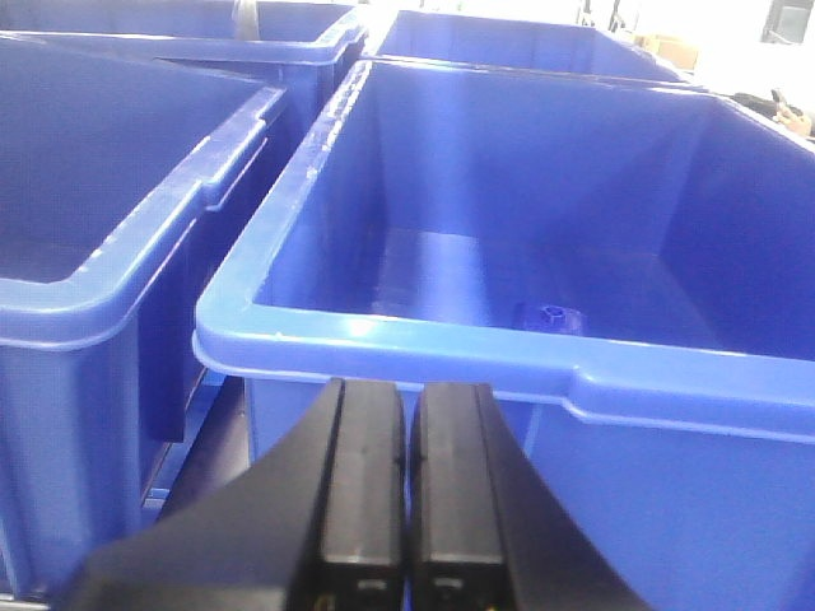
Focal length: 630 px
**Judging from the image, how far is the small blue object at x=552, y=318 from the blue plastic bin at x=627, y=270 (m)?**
0.272 m.

